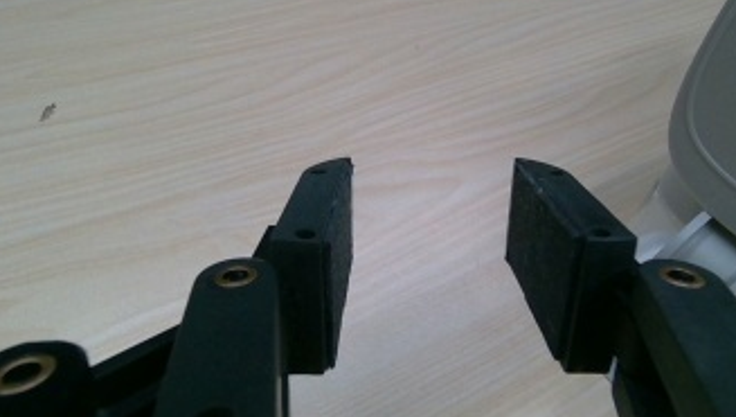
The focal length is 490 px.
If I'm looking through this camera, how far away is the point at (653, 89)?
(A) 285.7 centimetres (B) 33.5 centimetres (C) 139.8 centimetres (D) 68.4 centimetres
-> B
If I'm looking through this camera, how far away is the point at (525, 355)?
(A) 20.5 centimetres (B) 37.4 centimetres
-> A
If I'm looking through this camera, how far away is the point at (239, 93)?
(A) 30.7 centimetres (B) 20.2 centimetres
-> A
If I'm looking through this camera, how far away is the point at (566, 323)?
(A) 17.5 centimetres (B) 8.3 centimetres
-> B
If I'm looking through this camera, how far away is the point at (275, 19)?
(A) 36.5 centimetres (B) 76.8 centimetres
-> A
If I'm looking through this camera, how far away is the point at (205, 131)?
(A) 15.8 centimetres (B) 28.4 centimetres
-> B
